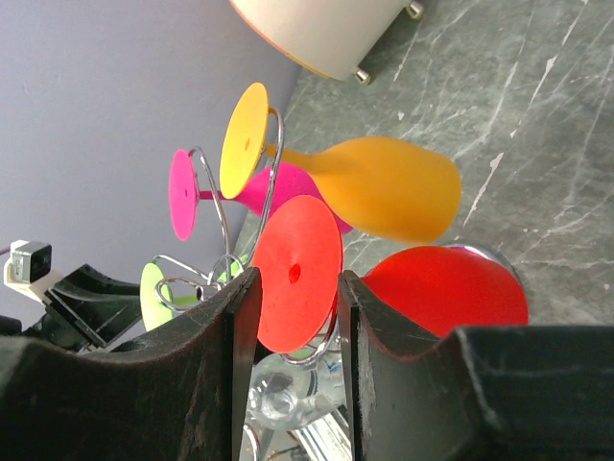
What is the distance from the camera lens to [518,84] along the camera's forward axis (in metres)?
0.45

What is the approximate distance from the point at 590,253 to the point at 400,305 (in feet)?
0.92

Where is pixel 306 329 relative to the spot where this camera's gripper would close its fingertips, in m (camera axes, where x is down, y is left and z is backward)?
(0.026, 0.000, -0.011)

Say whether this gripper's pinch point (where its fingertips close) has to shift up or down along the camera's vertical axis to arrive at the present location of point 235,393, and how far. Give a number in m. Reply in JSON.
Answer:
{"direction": "down", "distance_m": 0.028}

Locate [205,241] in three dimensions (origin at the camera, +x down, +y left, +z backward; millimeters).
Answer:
(33, 264, -917)

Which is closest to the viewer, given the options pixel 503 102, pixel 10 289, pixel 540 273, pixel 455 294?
pixel 455 294

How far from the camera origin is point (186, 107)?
75.1 centimetres

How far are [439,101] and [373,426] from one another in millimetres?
531

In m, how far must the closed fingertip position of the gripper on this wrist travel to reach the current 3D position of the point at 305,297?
0.02

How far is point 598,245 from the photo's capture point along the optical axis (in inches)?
14.42

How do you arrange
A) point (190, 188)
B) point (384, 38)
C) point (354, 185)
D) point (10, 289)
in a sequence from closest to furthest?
point (354, 185) → point (190, 188) → point (384, 38) → point (10, 289)

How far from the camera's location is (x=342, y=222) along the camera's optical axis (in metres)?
0.37

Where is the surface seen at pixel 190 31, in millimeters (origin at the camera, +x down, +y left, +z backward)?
(-365, 230, -694)

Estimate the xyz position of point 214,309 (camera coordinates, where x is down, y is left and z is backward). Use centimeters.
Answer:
(2.1, 2.6, -9.9)

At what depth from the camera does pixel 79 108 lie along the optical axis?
0.66m

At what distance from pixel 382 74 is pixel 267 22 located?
217mm

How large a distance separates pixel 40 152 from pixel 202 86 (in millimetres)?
313

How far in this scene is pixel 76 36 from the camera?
612mm

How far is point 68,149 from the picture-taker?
0.68 metres

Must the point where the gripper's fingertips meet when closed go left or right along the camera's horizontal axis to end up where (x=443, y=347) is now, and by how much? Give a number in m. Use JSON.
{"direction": "right", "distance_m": 0.017}

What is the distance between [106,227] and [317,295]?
29.53 inches

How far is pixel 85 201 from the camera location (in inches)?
28.86

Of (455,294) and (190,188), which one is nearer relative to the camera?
(455,294)

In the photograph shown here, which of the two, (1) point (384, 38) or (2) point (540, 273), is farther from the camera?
(1) point (384, 38)

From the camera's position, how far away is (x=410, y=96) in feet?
1.88

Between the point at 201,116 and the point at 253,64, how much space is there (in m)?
0.15

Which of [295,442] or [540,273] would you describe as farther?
[295,442]
